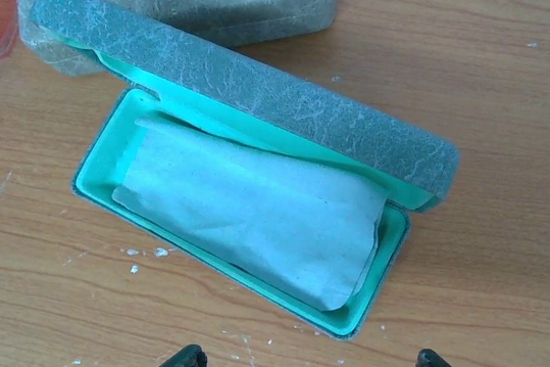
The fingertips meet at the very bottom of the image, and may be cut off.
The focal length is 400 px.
Prompt: For alignment with the case @ (195, 81), is a left correction of the hand required? Reply YES or NO.
Response: YES

Prompt: The case @ (195, 81) — how far ahead of the fingertips along the approach axis? Measure in metres. No need to be exact. Digits only.
Response: 0.07

Prompt: How long is a straight line from the fingertips to the cloth @ (295, 221)? Measure in metres. No need to be exact. Digits only.
Response: 0.11

